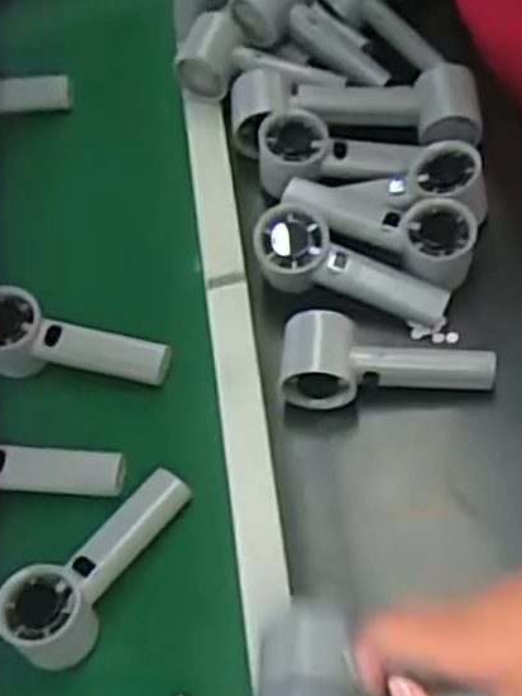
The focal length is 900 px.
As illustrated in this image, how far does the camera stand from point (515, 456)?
65.6 cm

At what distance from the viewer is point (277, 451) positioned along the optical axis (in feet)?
2.270

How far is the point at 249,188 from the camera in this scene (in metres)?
0.806

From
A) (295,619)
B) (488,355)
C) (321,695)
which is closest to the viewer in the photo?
(321,695)

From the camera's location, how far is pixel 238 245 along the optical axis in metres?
0.776

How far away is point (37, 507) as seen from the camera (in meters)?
0.689

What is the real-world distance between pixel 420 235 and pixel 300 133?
140mm

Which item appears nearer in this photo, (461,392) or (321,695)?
(321,695)

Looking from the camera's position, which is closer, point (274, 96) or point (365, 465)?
point (365, 465)

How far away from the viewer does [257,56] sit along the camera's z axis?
82.5 centimetres

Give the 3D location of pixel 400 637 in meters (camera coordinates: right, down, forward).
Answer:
(0.070, 0.146, 0.439)

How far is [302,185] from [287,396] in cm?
17.5

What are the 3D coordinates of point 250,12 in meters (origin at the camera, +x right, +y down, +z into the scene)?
(-0.008, -0.292, 0.809)

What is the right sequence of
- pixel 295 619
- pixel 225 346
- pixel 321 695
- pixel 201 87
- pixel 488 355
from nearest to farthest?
pixel 321 695 < pixel 295 619 < pixel 488 355 < pixel 225 346 < pixel 201 87

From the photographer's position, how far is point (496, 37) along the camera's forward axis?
2.539ft

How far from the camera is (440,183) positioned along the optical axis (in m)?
0.716

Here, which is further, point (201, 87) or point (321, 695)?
point (201, 87)

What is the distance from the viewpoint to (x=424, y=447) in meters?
0.673

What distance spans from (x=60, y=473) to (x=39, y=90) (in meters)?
0.406

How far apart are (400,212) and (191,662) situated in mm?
404

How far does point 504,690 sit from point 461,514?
0.241 meters

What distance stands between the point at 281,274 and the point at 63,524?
0.835ft

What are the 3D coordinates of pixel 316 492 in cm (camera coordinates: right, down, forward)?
(4.3, 11.0, 67.7)
